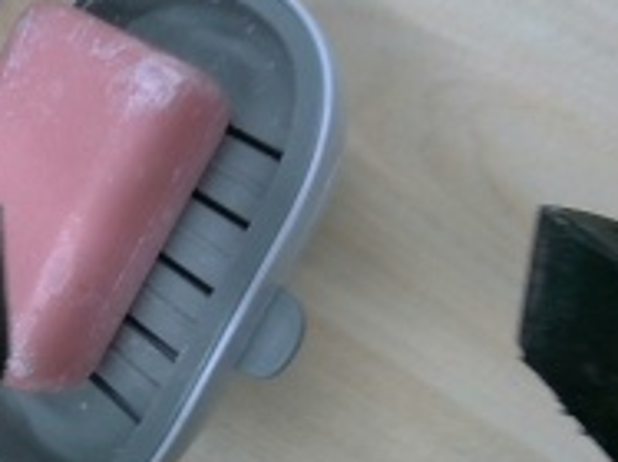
* **soap dish position in the image:** (282, 219)
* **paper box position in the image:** Not in frame
* **pink soap bar pixel:** (84, 183)
